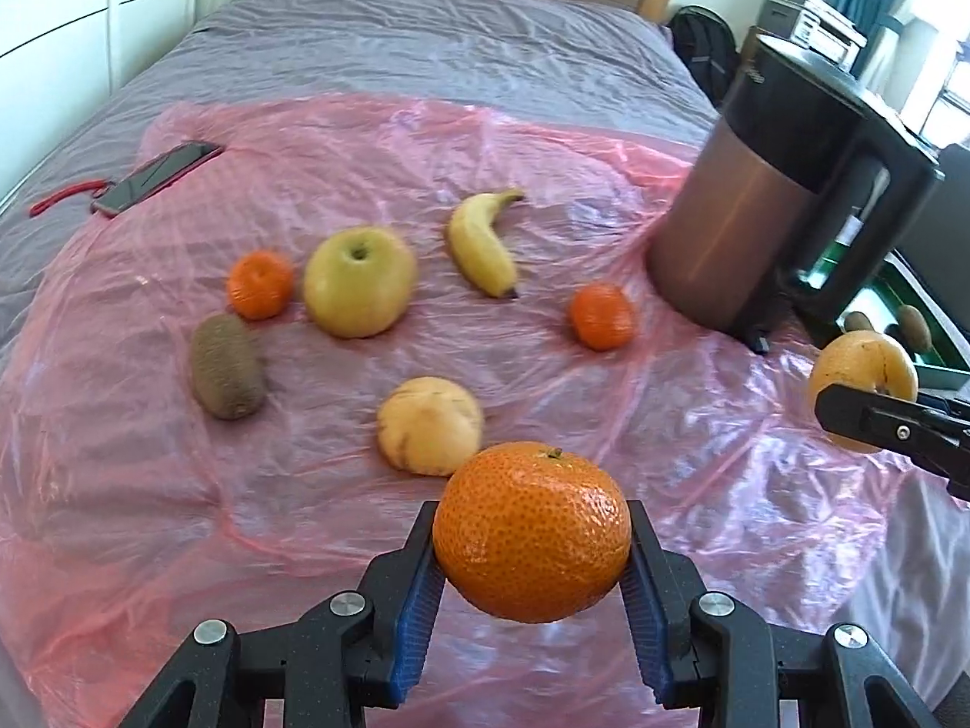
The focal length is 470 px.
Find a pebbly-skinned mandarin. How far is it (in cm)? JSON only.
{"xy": [531, 530], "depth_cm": 8.8}
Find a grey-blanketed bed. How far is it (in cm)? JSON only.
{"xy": [411, 34], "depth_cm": 84.1}
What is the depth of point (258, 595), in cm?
16.5
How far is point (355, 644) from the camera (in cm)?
6.9
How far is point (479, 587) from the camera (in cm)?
8.9
